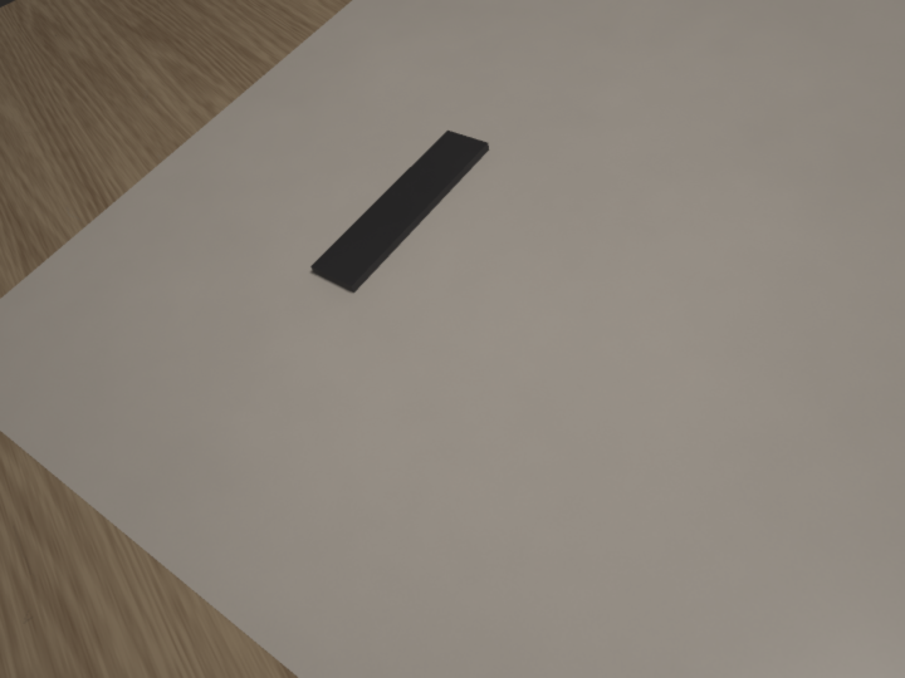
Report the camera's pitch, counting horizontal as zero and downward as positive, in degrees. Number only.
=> 52
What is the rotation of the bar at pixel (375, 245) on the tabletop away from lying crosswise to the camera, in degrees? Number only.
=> 53
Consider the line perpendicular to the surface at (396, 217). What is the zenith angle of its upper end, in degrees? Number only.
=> 0
